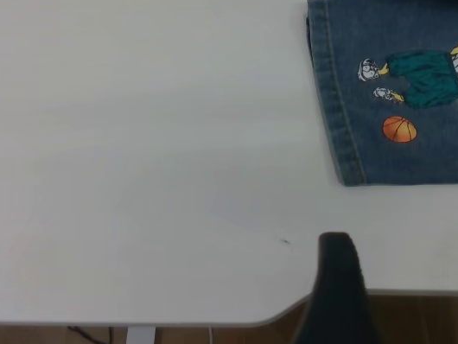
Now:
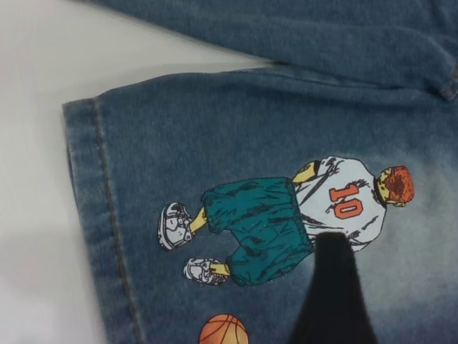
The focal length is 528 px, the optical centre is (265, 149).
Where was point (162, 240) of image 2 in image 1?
[359, 76]
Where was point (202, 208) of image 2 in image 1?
[386, 63]
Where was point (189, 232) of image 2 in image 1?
[377, 74]
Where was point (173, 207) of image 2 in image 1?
[367, 60]
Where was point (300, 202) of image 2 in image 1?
[455, 66]
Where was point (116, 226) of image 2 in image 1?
[332, 66]
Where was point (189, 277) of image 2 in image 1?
[377, 95]
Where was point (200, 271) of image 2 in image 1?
[384, 94]
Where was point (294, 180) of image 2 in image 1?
[451, 52]
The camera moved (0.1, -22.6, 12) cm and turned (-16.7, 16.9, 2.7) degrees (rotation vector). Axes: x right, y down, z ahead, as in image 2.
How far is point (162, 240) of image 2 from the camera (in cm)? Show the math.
In image 1: (359, 76)
Lens distortion: small
Corrected for the turn = (359, 76) rotated by (16.7, -16.9, -2.7) degrees = (194, -93)
Disparity in y = -93 − 240 = -333 px
Pixels from centre = -93 − 149 = -242 px
Depth = (focal length × move down − pixels from centre × move ahead) / disparity = (528 × (-22.6) − (-242) × 12) / (-333) = (-11932.8 − (-2904)) / (-333) = -9028.8 / (-333) = 27.1 cm
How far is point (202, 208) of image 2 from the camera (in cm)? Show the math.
In image 1: (386, 63)
Lens distortion: small
Corrected for the turn = (386, 63) rotated by (16.7, -16.9, -2.7) degrees = (223, -107)
Disparity in y = -107 − 208 = -315 px
Pixels from centre = -107 − 149 = -256 px
Depth = (focal length × move down − pixels from centre × move ahead) / disparity = (528 × (-22.6) − (-256) × 12) / (-315) = (-11932.8 − (-3072)) / (-315) = -8860.8 / (-315) = 28.1 cm
